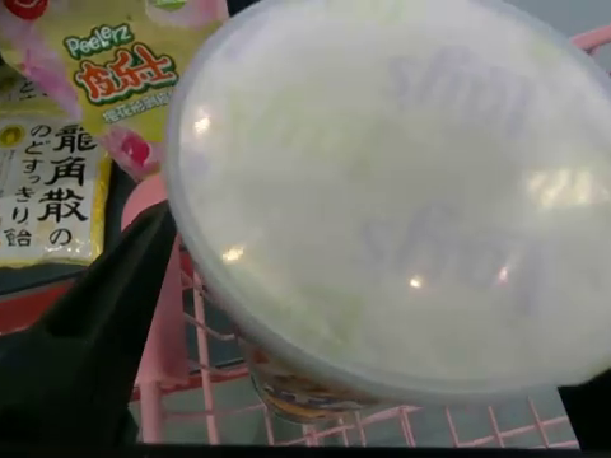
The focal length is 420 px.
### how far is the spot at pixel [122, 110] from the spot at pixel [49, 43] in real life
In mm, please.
63 mm

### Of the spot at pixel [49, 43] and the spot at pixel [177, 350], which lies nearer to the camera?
The spot at pixel [177, 350]

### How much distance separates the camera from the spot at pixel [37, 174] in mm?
405 mm

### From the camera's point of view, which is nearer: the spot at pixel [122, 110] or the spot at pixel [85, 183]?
The spot at pixel [122, 110]

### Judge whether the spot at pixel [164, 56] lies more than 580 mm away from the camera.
No

